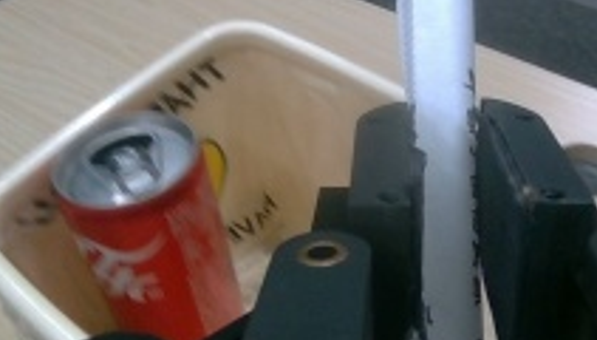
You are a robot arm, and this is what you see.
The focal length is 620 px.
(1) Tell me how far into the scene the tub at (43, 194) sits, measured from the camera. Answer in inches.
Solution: From where the picture was taken, the tub at (43, 194) is about 10.6 in away.
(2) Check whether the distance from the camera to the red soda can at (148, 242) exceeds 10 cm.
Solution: Yep.
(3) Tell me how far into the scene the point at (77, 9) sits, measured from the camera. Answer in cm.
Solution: The camera is separated from the point at (77, 9) by 59.4 cm.
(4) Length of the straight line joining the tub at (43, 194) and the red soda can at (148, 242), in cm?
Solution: In the real scene, the tub at (43, 194) and the red soda can at (148, 242) are separated by 5.6 cm, point to point.
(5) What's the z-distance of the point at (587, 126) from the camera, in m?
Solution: The camera sees the point at (587, 126) at a depth of 0.433 m.
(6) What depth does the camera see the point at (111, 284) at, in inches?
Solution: The camera is separated from the point at (111, 284) by 10.2 in.
